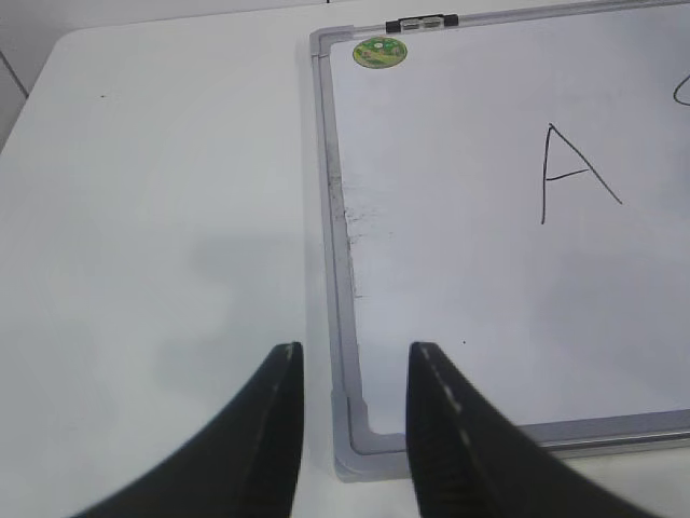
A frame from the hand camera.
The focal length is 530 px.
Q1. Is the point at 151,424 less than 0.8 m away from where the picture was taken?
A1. yep

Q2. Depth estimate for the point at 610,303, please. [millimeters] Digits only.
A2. 349

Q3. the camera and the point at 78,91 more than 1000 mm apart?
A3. nope

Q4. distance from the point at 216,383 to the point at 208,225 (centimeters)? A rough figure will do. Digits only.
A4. 14

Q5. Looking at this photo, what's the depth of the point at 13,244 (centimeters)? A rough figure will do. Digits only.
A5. 43

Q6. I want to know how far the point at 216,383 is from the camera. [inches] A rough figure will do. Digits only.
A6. 13

